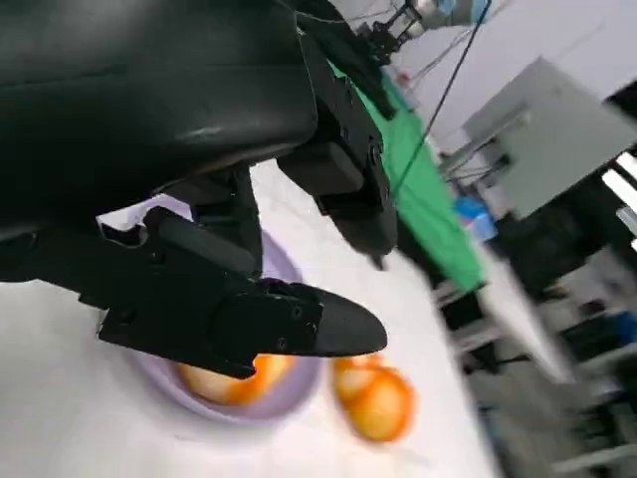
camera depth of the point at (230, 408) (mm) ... 259
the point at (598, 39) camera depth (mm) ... 1274
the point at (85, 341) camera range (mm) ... 230
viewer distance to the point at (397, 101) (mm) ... 955
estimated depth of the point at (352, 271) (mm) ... 526
